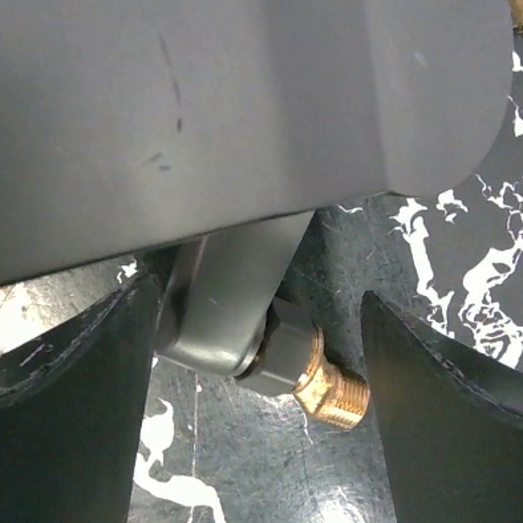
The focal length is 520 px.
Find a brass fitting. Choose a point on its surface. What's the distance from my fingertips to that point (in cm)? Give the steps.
Where the fingertips would meet: at (255, 305), depth ≈ 14.9 cm
Brass fitting: at (331, 394), depth ≈ 17.4 cm
Forward = object depth − fingertip depth = 17.4 − 14.9 = 2.5 cm
Right of the fingertips ≈ 2.5 cm
Down from the fingertips ≈ 3.3 cm
Total distance = √(forward² + right² + down²) = √(2.5² + 2.5² + 3.3²) = 4.8 cm
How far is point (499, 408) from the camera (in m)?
0.07
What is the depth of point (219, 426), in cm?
19.1
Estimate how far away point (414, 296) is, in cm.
19.4
